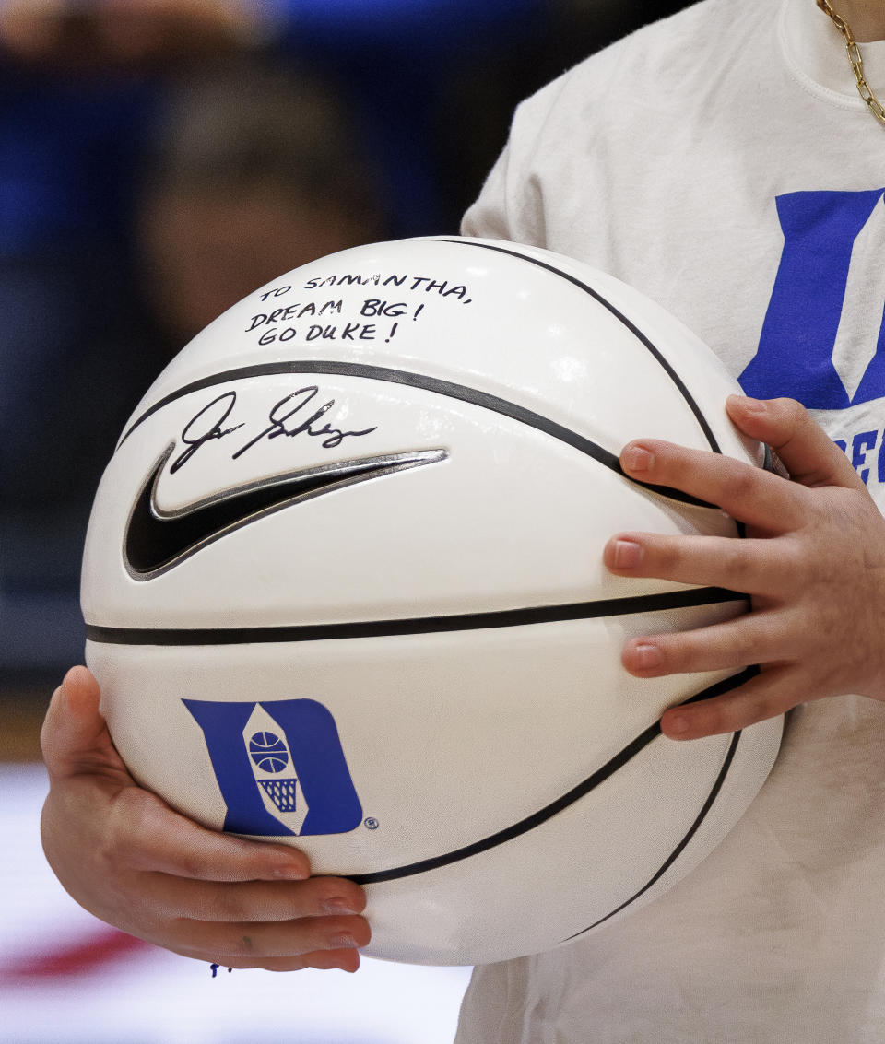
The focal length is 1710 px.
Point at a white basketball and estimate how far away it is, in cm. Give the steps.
Location: (422, 593)
Opposite edges: (318, 264), (537, 948)
Apparent size = sqrt((537 - 318)^2 + (948 - 264)^2) = 718 px
Real size: about 23.7 cm
Depth = focal length * real size / apparent size = 1710 * 23.7 / 718 = 56.4 cm
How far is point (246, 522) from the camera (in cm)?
56.3
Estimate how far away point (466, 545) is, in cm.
54.5
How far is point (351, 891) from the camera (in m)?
0.581
